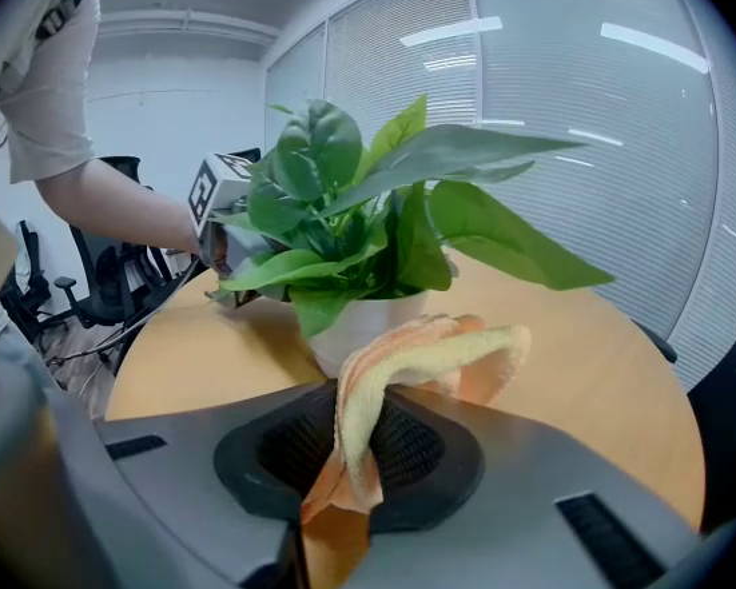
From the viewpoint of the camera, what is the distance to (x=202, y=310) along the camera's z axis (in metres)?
0.245

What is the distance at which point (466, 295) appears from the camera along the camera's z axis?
0.357 meters

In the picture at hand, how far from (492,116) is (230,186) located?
3.459 feet

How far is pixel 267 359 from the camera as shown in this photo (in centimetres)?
19.2

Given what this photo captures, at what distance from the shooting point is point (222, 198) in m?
0.146

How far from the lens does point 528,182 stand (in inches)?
25.45

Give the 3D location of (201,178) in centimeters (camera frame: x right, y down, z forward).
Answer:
(-17.1, -11.8, 14.9)

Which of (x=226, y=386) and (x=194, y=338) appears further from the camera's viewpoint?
(x=194, y=338)

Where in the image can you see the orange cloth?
[429, 350]

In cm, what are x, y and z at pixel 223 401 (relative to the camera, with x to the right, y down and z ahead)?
(-12.5, 9.7, 14.4)

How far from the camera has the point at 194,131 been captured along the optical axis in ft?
4.317

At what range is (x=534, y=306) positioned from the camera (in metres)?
0.331

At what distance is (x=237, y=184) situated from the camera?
149 mm

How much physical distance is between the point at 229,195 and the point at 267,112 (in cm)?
257.5

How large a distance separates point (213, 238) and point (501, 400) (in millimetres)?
318

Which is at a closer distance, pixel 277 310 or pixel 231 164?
pixel 231 164

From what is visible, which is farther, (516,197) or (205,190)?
(516,197)
